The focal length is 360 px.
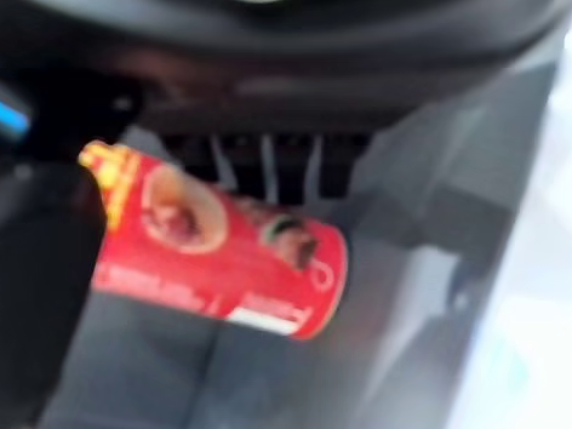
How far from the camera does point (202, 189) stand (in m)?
0.125

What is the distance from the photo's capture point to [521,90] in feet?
0.398

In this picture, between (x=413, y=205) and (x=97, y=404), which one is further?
(x=97, y=404)

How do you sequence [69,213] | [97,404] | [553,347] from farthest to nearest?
[97,404], [553,347], [69,213]

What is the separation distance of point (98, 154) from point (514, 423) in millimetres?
132

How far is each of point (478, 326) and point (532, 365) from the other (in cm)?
1.6

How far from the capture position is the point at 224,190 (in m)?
0.133

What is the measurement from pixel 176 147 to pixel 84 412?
0.292 m

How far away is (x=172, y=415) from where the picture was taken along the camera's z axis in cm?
31.0

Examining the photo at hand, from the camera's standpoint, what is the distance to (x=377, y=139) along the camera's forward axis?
19.7 cm

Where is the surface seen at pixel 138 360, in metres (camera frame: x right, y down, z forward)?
(-0.123, 0.122, 0.304)

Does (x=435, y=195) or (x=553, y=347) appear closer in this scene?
(x=553, y=347)

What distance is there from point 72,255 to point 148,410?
29.1 centimetres

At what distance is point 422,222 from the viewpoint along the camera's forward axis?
143 mm

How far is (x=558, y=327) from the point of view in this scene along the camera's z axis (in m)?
0.090

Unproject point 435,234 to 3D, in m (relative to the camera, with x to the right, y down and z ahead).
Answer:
(0.055, 0.007, 0.135)

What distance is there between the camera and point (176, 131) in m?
0.078

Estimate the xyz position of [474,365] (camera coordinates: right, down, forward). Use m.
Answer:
(0.051, 0.041, 0.099)

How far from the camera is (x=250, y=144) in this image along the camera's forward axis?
0.104 m

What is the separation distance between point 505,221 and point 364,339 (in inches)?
2.92

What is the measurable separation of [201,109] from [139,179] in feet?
0.195

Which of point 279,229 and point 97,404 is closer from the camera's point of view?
point 279,229

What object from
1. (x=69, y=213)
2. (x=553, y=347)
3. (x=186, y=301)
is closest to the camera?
(x=69, y=213)
